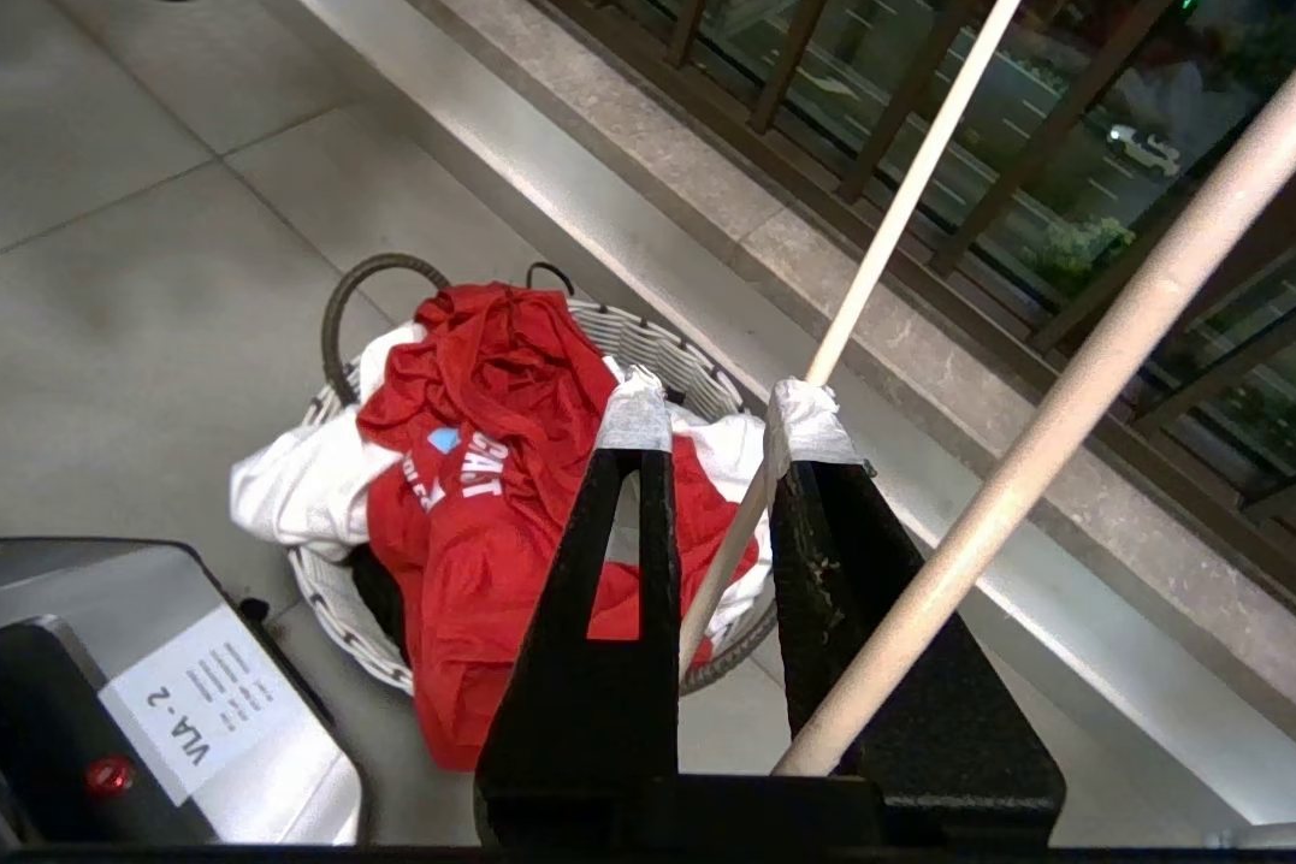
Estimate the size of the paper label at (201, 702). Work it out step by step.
Actual span ~ 9.9 cm
Edge pixels: (161, 647), (240, 755)
Apparent span = sqrt((240 - 161)**2 + (755 - 647)**2) = 134 px
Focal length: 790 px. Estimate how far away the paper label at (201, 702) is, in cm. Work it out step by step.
Depth = focal length * actual span / apparent span = 790 * 9.9 / 134 = 58.4 cm
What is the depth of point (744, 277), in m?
0.879
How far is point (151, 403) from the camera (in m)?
0.899
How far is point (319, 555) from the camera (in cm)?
57.4
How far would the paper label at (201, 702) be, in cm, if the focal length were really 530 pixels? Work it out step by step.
Depth = focal length * actual span / apparent span = 530 * 9.9 / 134 = 39.2 cm
